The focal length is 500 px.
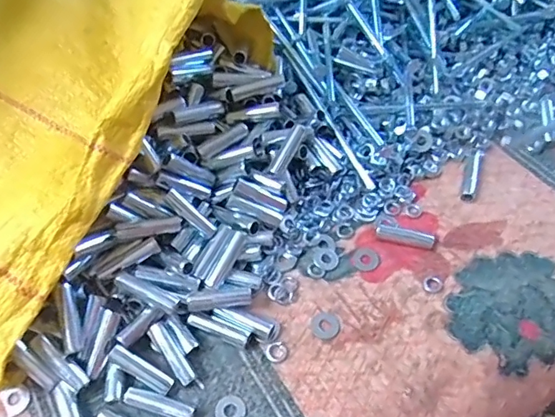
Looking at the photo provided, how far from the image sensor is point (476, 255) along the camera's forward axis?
36.8 centimetres

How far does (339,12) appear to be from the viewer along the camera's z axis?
442mm

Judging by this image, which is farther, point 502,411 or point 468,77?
point 468,77

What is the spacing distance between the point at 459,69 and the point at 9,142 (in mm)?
372

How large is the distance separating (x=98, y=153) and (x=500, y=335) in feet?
0.926

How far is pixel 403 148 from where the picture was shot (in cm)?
41.5

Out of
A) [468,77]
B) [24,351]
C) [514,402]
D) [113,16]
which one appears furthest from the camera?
[468,77]

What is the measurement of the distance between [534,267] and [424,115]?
152 millimetres

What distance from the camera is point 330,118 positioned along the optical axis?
407 mm

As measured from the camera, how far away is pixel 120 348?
30.7 centimetres

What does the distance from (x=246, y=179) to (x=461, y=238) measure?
17.0 centimetres

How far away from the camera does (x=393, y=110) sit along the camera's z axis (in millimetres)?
416

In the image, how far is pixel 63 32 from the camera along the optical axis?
36.1cm

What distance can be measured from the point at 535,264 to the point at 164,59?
0.293 m

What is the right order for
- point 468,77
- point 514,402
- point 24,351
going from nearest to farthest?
point 24,351 < point 514,402 < point 468,77

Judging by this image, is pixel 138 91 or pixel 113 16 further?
pixel 113 16

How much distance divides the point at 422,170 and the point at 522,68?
0.142 m

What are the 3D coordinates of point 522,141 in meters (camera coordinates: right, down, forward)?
(0.211, -0.058, 0.426)

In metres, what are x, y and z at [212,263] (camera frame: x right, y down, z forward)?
(-0.045, 0.038, 0.344)

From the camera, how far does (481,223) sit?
38.6 cm

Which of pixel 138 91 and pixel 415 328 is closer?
pixel 138 91

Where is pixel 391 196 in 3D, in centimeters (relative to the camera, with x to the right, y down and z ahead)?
(9.2, -0.9, 40.0)

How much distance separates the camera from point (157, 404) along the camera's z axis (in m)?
0.298
